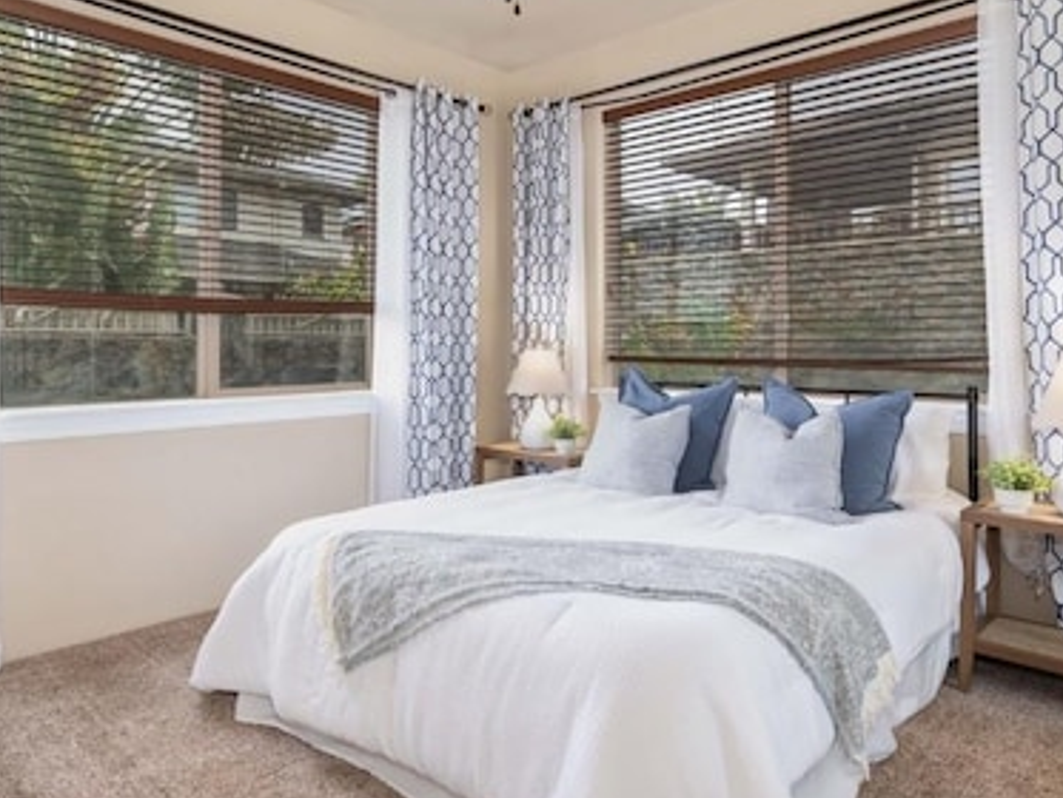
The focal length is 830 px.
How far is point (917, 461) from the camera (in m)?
3.033
